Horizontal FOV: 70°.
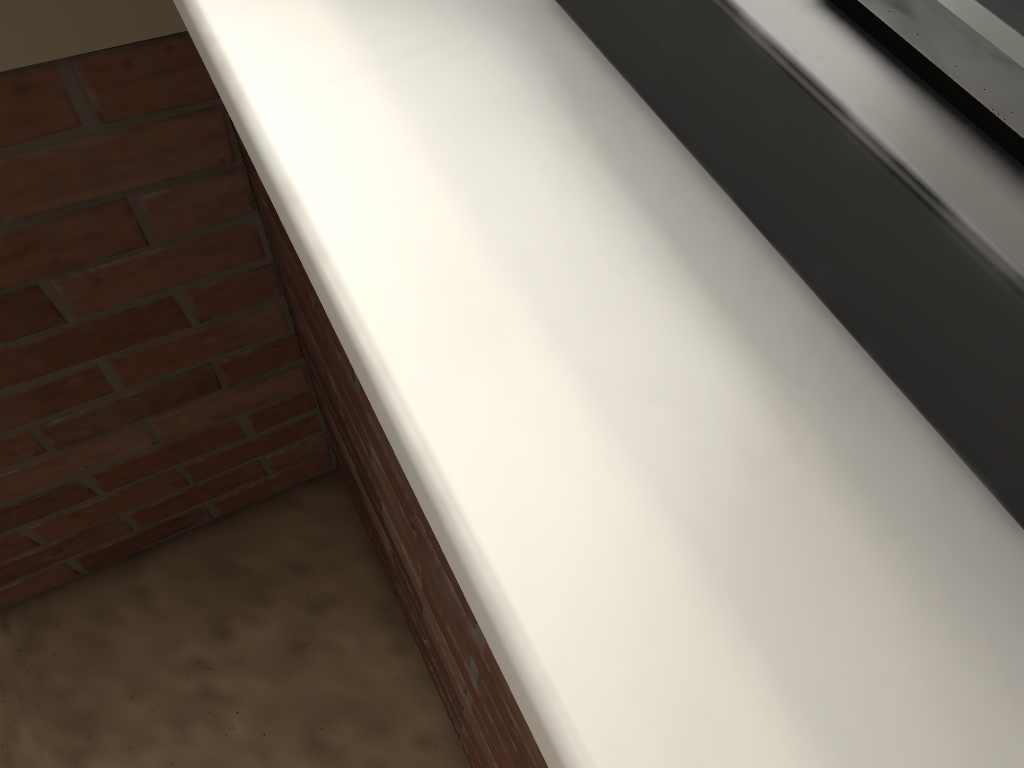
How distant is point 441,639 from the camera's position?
2.516 feet

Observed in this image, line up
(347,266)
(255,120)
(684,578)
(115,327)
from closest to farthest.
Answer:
1. (684,578)
2. (347,266)
3. (255,120)
4. (115,327)

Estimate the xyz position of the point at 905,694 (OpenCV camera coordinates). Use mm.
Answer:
(85, 67, 159)

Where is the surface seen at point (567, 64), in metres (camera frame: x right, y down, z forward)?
(0.020, -0.114, 0.262)

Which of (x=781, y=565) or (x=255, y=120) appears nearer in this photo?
(x=781, y=565)

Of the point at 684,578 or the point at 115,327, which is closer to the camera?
the point at 684,578

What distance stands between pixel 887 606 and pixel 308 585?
48.29 inches

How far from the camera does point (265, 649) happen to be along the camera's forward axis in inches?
47.74

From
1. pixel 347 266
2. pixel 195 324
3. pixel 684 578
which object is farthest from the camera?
pixel 195 324

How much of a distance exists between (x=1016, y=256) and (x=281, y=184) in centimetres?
19.4

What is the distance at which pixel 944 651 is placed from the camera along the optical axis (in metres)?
0.165

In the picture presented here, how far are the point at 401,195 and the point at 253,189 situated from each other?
0.609m

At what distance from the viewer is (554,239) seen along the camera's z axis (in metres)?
0.219

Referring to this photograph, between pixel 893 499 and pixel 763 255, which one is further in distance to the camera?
pixel 763 255

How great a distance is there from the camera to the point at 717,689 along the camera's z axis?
0.157 meters

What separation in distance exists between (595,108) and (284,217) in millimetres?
110

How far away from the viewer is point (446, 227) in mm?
218

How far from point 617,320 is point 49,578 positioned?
1.318 metres

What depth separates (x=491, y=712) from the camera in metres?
0.615

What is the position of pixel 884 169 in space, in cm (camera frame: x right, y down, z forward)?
(9.0, -5.2, 17.6)

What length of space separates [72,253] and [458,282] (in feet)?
2.240

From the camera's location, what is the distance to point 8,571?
3.712 feet

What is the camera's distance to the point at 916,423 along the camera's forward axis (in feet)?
0.641
